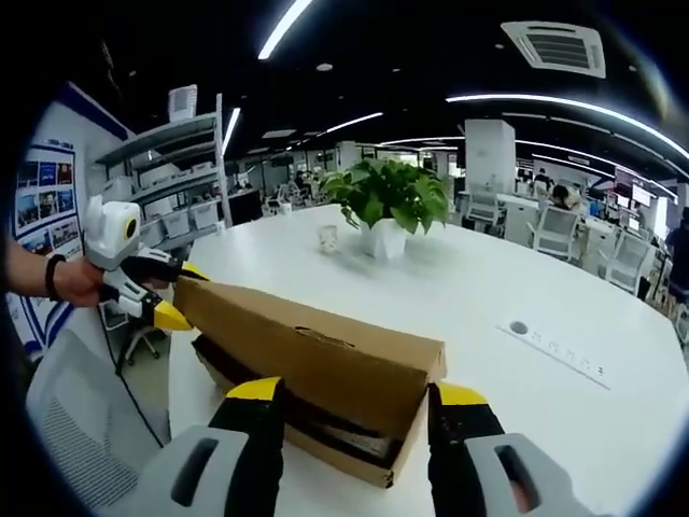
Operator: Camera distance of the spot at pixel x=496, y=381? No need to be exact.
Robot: 10 inches
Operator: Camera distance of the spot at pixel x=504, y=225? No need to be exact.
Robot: 102 inches
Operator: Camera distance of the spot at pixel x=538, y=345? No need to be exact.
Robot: 12 inches
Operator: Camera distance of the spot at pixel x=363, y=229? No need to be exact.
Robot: 27 inches
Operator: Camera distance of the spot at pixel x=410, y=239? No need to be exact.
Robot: 34 inches
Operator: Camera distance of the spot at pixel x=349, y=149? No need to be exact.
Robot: 226 inches
